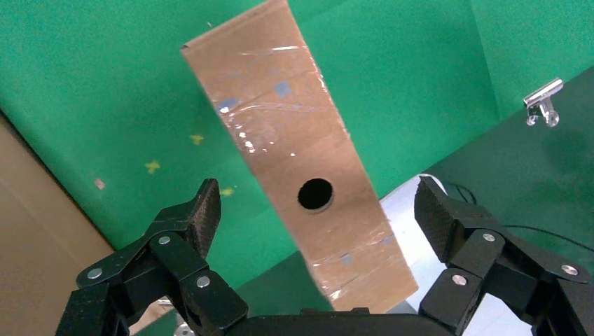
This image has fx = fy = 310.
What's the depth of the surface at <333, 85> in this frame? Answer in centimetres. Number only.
40.5

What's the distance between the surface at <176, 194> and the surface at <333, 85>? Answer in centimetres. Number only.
24.4

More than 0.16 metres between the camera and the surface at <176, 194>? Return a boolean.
True

